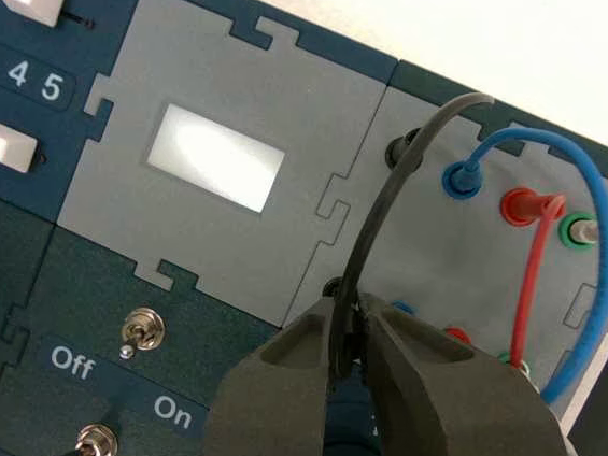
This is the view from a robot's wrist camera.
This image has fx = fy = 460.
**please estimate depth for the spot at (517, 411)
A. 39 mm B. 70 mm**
B

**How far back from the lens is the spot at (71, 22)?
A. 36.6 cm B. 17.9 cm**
B

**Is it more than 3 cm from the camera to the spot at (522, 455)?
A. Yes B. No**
A

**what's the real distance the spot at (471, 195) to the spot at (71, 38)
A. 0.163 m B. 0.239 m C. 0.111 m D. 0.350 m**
A

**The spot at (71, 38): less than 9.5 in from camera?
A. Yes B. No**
A

